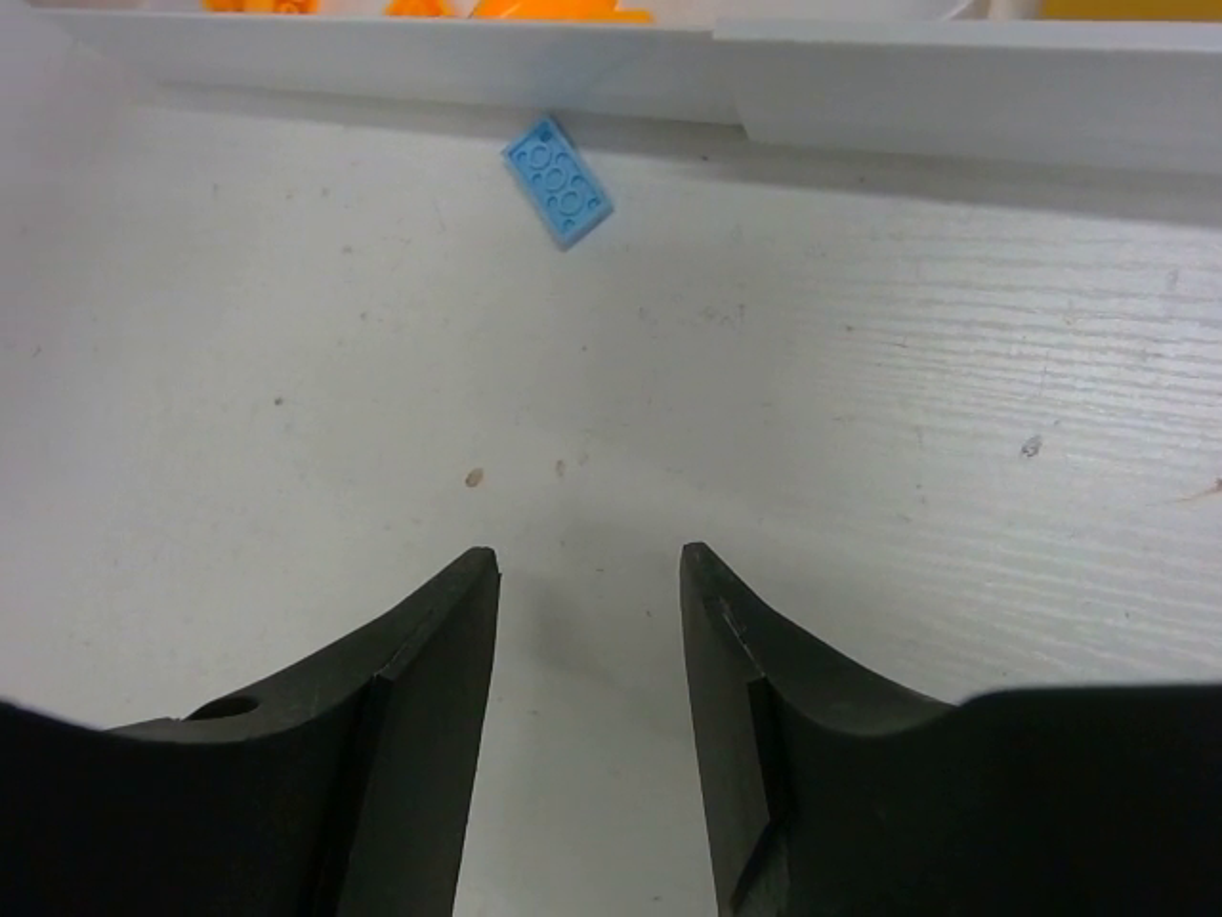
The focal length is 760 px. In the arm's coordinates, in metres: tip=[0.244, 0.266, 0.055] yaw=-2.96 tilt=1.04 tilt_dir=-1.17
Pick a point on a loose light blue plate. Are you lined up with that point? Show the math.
Loose light blue plate: at (558, 184)
Going straight down, the gripper lands at: (642, 560)
Offset right in the picture: about -0.017 m
Offset up in the picture: about 0.094 m
Picture right, in the arm's axes = (cos(yaw), sin(yaw)) = (cos(-2.96), sin(-2.96)) = (-0.984, -0.181)
Picture up, in the arm's axes = (-sin(yaw), cos(yaw)) = (0.181, -0.984)
Move = offset right * picture right + offset up * picture up = -0.017 * (-0.984, -0.181) + 0.094 * (0.181, -0.984) = (0.034, -0.089) m
Goal = tip + move = (0.244, 0.266) + (0.034, -0.089) = (0.278, 0.177) m
Distance to move = sqrt(0.034^2 + (-0.089)^2) = 0.095 m
Lined up (within 0.02 m)? 0.095 >= 0.02, so no
